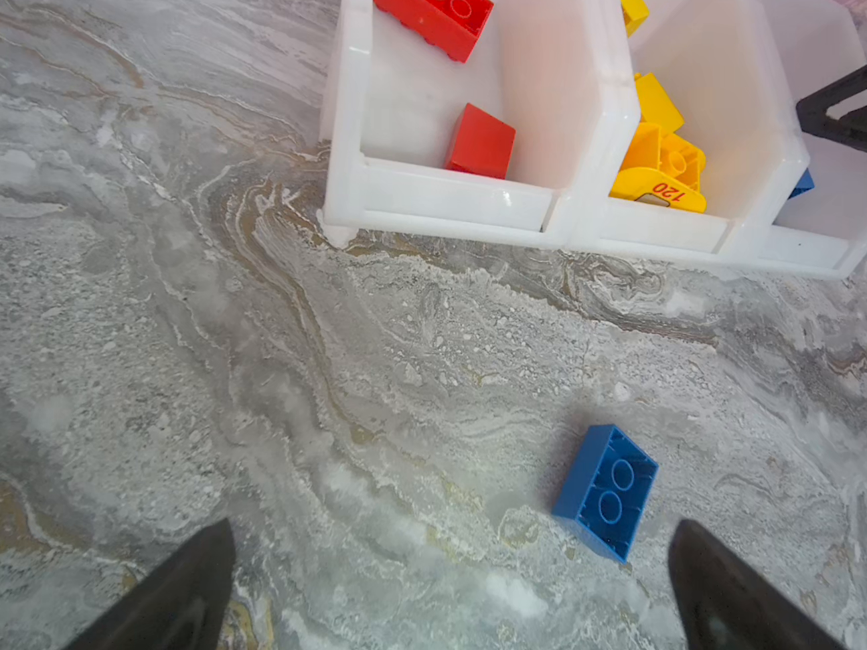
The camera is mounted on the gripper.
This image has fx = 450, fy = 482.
Query: The long red lego seen at (436, 4) is where the blue brick seen at (601, 501) has to end up. Which way does it move, left or right?
Result: left
Query: width of the blue brick seen at (601, 501) less than 0.02 meters? (Y/N)
Result: N
Query: Where is the long red lego seen at (436, 4) vertically in the frame compared to the blue brick seen at (601, 501), up or down?
Result: up
